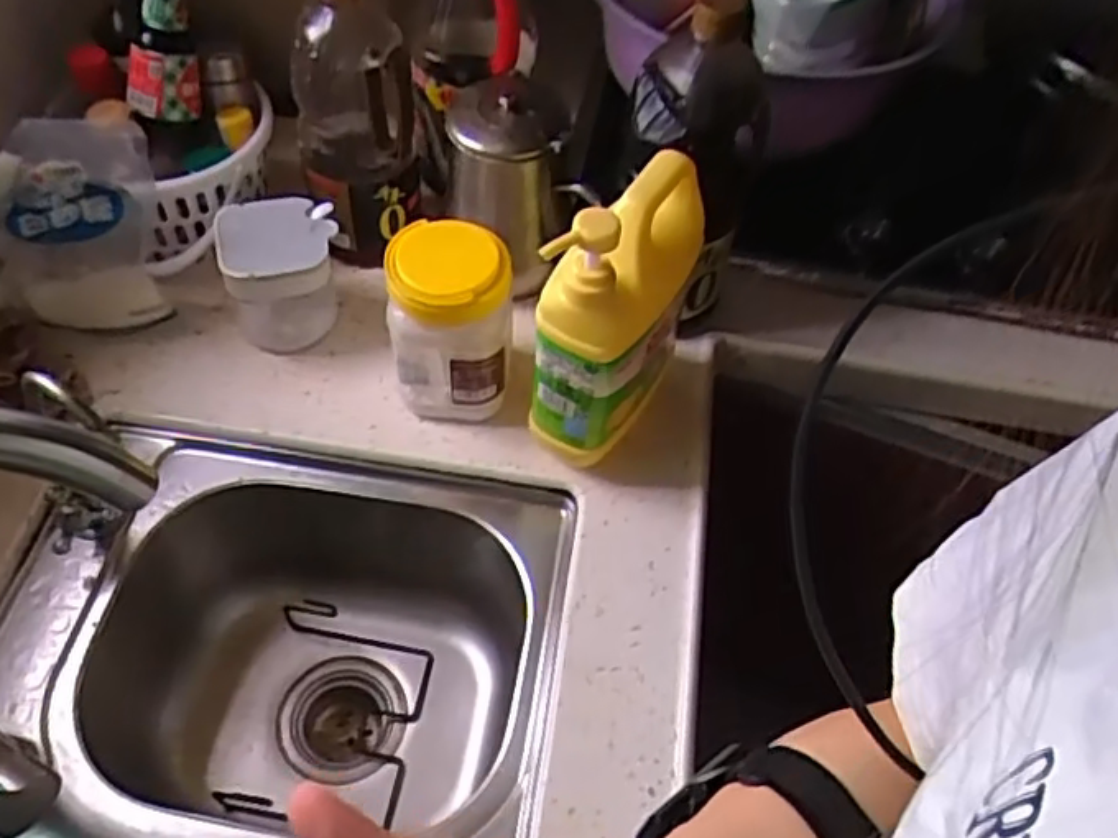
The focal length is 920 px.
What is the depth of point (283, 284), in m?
0.726
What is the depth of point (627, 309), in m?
0.617
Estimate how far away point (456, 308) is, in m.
0.679
